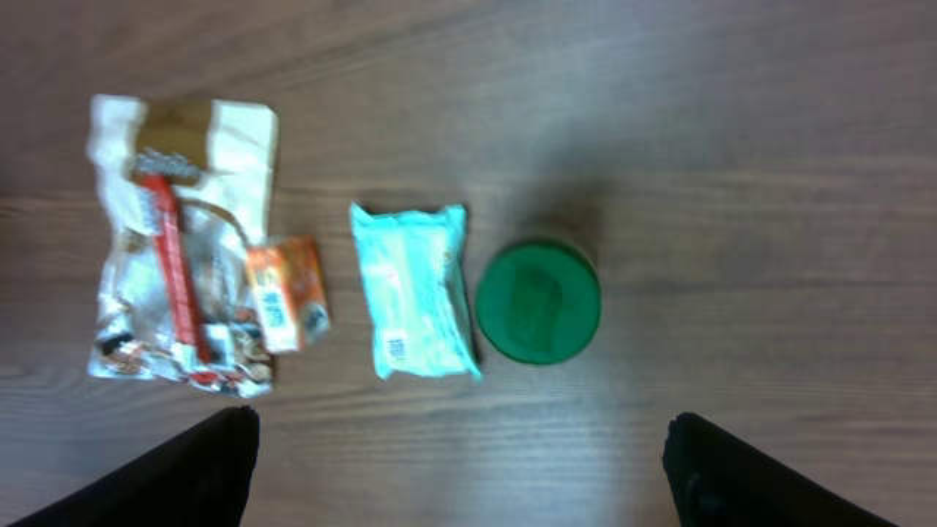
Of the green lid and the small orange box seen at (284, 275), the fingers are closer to the green lid.
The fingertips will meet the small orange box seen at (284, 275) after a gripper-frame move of 121mm to the left, 68mm down and 210mm forward.
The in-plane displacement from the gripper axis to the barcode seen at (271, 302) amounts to 129mm to the left and 84mm down.
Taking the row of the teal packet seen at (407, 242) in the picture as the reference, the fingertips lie below it.
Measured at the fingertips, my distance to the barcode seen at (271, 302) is 254mm.
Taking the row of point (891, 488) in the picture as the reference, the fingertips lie above it.
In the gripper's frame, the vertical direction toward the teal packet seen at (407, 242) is down.
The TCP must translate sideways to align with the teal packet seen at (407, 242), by 38mm to the left.
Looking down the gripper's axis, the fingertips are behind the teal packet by 216mm.
